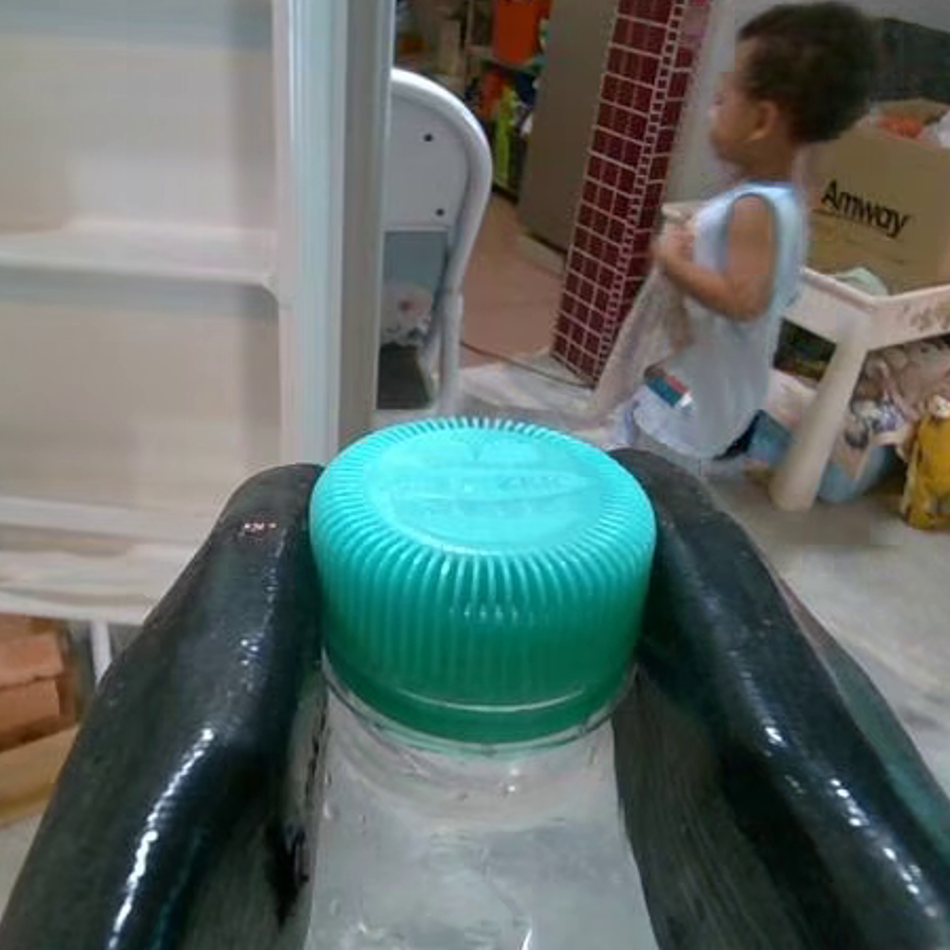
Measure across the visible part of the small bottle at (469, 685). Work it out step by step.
Physical size ≈ 2.5 cm
Edges: (330, 685), (623, 685)
Size in pixels = 623 - 330 = 293 px
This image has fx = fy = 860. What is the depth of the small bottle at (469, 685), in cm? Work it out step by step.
Depth = focal length * physical size / size in pixels = 860 * 2.5 / 293 = 7.3 cm
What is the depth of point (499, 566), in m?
0.066
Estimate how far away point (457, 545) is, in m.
0.068
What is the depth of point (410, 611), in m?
0.067
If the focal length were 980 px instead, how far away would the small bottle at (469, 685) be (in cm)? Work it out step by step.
Depth = focal length * physical size / size in pixels = 980 * 2.5 / 293 = 8.4 cm
